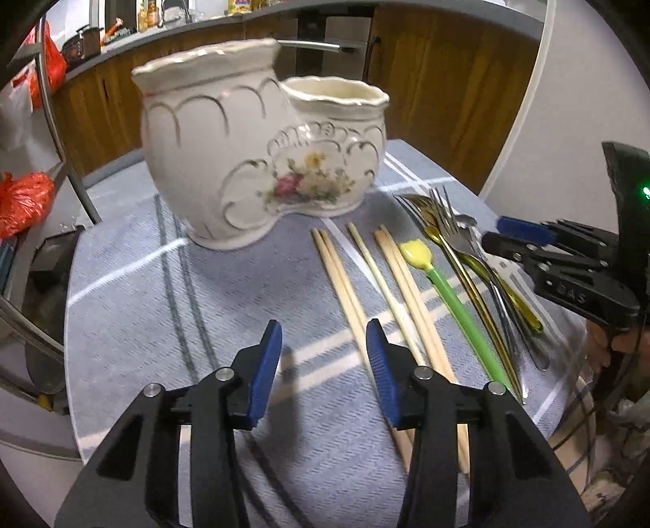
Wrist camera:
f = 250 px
Let me check the distance from the cream ceramic double-pot utensil holder @ 260,162 to the spot at pixel 107,254. Tell me briefly.
The distance is about 0.164 m.
So how far away from us is the cream ceramic double-pot utensil holder @ 260,162 in this picture? Tell me briefly.
I'd estimate 0.122 m.
Estimate how far from the lens the spot at pixel 488,379 is. Tell me briefly.
Approximately 0.126 m.
How far is the spot at pixel 139,295 from where the picture was taken? Tell me briefly.
It's roughly 0.142 m from the lens.
Please report the distance between the lens and the spot at pixel 265,82. Tell me briefly.
0.100 m, roughly.
Camera-to-spot at pixel 107,254 range? Tell me briefly.
0.158 m, roughly.
If you stretched a string from the spot at pixel 421,256 straight to the spot at pixel 488,379, how long would it be? Tell me briefly.
About 0.103 m.
Please compute the straight-line distance between the spot at pixel 265,82 and the spot at pixel 315,232. Tell me briefly.
Roughly 0.114 m.
